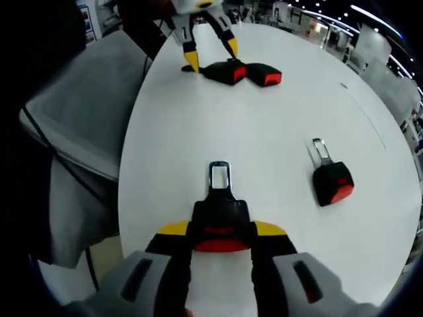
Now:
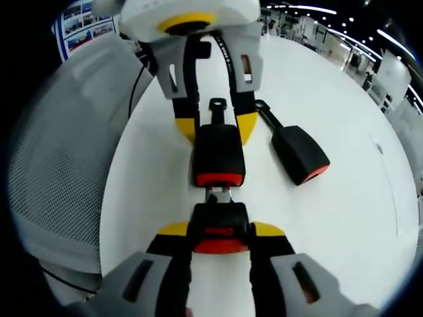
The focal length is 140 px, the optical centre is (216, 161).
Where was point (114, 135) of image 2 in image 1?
[131, 93]
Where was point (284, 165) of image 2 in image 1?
[253, 81]
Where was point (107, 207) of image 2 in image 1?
[133, 122]
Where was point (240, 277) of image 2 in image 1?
[241, 131]
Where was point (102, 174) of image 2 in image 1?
[125, 113]
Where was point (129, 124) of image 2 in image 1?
[144, 83]
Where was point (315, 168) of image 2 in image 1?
[270, 73]
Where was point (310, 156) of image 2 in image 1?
[266, 70]
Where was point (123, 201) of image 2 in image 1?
[148, 113]
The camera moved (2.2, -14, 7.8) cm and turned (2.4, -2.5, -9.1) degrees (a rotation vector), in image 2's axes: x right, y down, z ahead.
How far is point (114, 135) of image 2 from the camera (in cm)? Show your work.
Match in image 1: (131, 93)
Lens distortion: too large to triangulate
Depth ≈ 20.7 cm
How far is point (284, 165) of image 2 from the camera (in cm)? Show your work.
Match in image 1: (253, 81)
Lens distortion: too large to triangulate
Depth ≈ 16.2 cm
